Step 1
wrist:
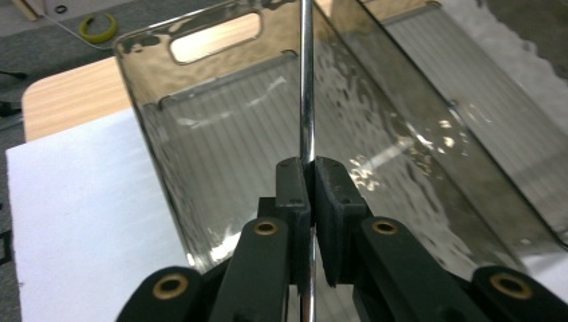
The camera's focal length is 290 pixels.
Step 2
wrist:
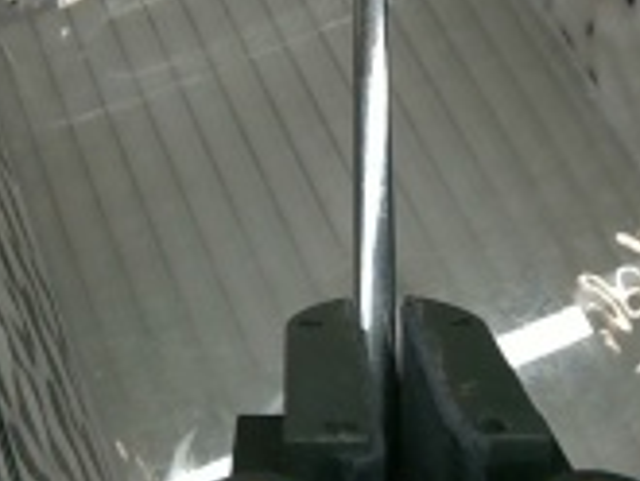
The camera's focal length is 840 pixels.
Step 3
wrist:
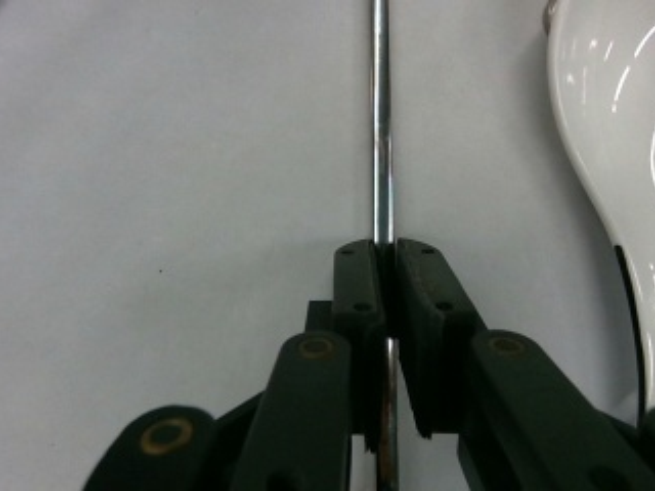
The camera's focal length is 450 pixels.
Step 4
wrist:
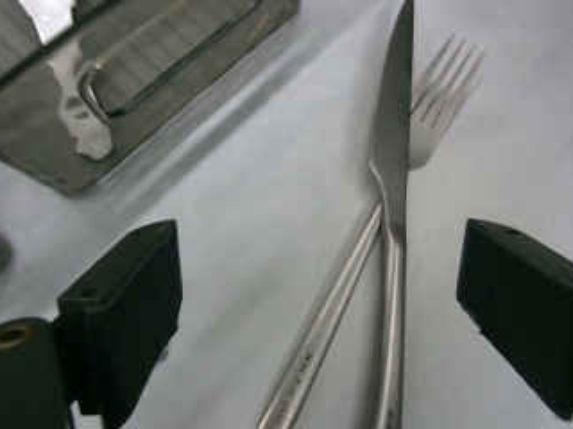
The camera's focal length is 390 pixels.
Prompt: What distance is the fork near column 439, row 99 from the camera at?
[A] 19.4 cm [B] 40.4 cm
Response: [A] 19.4 cm

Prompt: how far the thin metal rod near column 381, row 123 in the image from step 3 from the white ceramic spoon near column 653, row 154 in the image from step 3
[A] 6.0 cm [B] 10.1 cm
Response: [A] 6.0 cm

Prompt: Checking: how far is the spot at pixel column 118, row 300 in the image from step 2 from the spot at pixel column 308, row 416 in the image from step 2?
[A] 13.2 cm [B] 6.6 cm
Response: [A] 13.2 cm

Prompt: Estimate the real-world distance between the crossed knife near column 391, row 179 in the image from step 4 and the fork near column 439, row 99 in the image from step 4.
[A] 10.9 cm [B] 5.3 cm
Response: [B] 5.3 cm

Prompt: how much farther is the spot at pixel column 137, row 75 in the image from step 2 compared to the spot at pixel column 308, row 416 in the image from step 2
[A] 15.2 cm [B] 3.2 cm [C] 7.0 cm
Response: [A] 15.2 cm

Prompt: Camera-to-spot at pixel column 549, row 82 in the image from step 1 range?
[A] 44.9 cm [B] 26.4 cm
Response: [B] 26.4 cm

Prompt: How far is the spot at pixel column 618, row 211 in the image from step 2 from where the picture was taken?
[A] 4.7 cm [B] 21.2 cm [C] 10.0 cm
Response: [B] 21.2 cm

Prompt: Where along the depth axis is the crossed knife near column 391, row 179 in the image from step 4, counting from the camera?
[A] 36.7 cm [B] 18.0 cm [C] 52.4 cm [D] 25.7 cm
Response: [B] 18.0 cm

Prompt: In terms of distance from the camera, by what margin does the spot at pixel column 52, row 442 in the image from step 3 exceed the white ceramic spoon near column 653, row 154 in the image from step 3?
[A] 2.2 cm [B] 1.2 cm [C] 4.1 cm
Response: [A] 2.2 cm

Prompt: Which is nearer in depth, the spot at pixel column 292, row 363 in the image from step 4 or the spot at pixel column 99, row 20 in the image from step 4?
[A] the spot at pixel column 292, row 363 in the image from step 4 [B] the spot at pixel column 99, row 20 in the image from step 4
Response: [B] the spot at pixel column 99, row 20 in the image from step 4

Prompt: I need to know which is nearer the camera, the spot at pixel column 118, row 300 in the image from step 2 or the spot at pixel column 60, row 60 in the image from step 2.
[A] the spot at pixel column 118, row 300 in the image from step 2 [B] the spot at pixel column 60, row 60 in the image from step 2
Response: [A] the spot at pixel column 118, row 300 in the image from step 2

